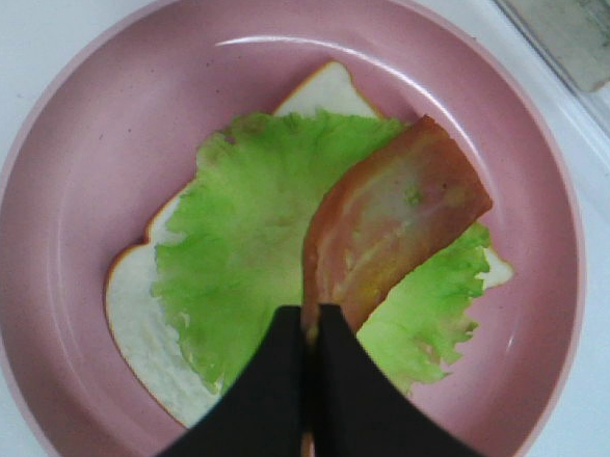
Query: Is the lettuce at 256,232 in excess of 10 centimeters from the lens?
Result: yes
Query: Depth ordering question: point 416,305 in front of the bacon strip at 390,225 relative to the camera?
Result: no
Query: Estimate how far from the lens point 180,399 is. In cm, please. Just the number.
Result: 18.5
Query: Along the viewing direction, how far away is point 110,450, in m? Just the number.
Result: 0.189
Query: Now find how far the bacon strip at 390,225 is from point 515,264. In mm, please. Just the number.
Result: 75
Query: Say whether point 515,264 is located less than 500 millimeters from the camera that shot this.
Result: yes
